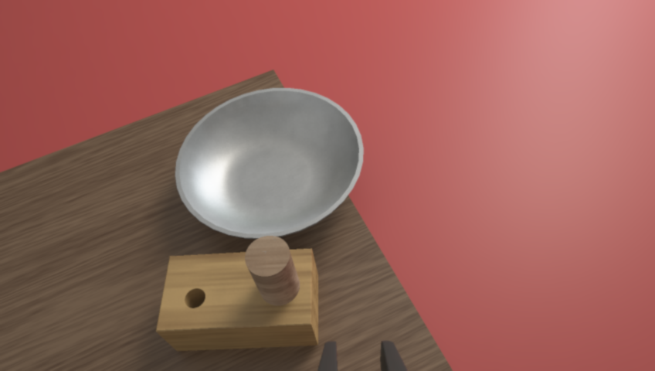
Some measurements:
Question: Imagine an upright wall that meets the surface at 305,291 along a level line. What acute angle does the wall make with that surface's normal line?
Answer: 0°.

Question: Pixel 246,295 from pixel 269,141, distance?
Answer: 14.7 cm.

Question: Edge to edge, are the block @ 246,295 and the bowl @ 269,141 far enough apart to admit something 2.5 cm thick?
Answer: Nope.

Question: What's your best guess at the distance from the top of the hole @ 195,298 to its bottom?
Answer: 1.9 cm.

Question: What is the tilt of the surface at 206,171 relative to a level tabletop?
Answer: 40°.

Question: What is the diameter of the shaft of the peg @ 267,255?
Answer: 2.4 cm.

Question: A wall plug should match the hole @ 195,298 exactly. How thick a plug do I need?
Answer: 1.2 cm.

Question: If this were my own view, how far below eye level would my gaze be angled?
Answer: 54°.

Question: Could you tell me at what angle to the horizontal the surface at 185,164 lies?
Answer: 65°.

